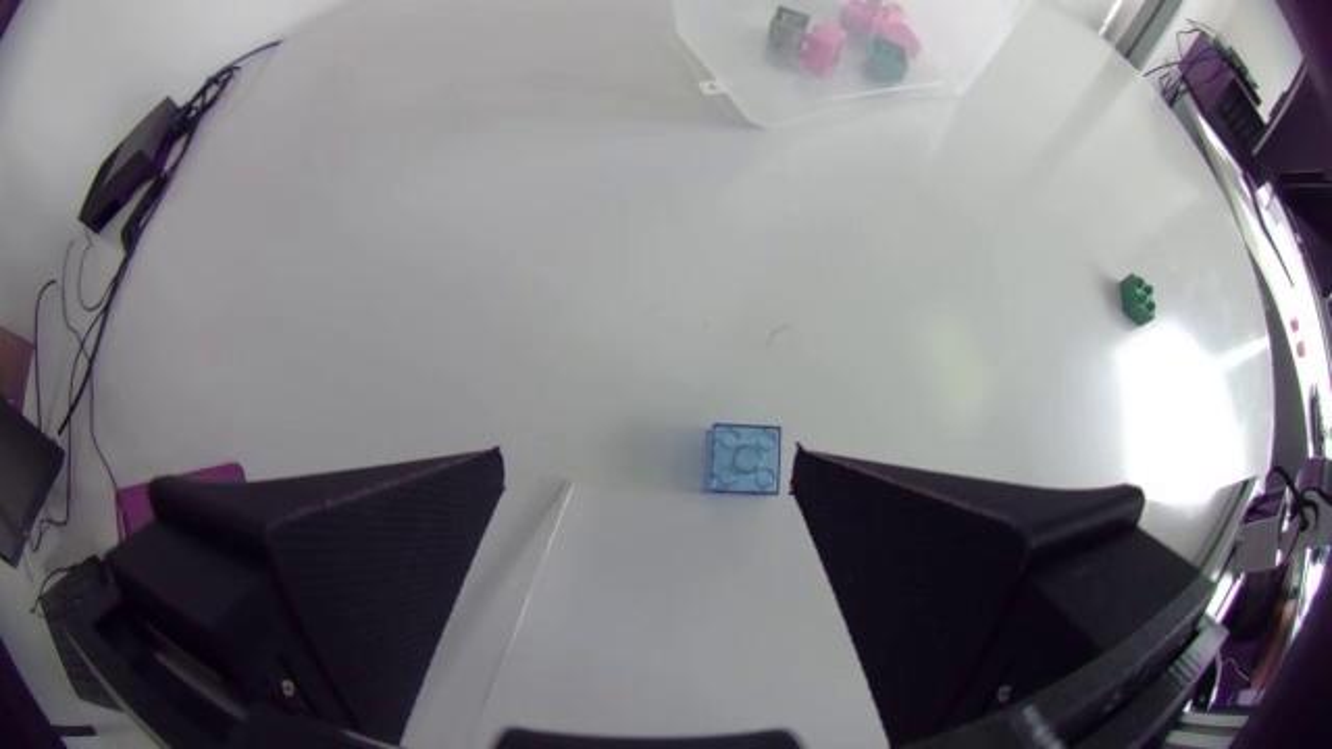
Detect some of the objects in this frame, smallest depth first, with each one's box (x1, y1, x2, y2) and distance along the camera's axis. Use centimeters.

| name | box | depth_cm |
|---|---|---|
| blue toy brick | [706, 422, 780, 495] | 19.8 |
| green toy brick | [768, 6, 810, 64] | 20.1 |
| pink toy brick | [872, 15, 922, 60] | 22.1 |
| pink toy brick | [799, 25, 847, 75] | 22.2 |
| clear plastic container | [672, 0, 1030, 127] | 24.3 |
| green toy brick | [864, 37, 910, 83] | 24.8 |

